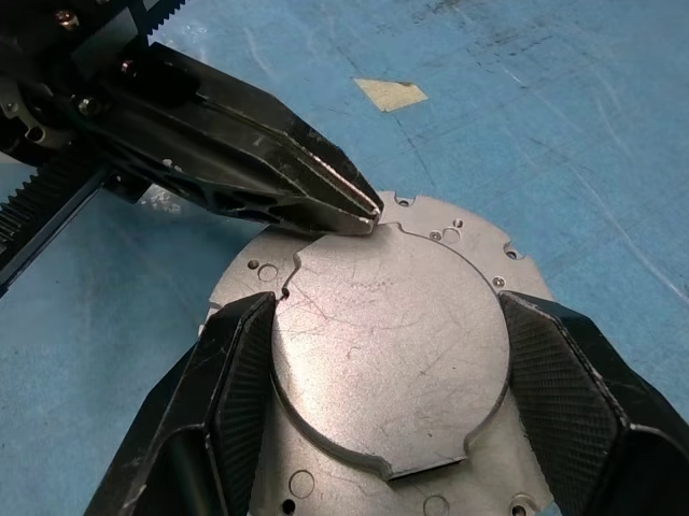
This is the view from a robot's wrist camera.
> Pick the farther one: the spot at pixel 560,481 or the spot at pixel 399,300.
The spot at pixel 399,300 lies farther out.
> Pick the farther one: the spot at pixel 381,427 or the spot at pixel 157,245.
The spot at pixel 157,245 lies farther out.
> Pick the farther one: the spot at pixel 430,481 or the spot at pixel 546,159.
The spot at pixel 546,159 lies farther out.
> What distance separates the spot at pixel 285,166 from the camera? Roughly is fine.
Somewhere near 0.10 metres.
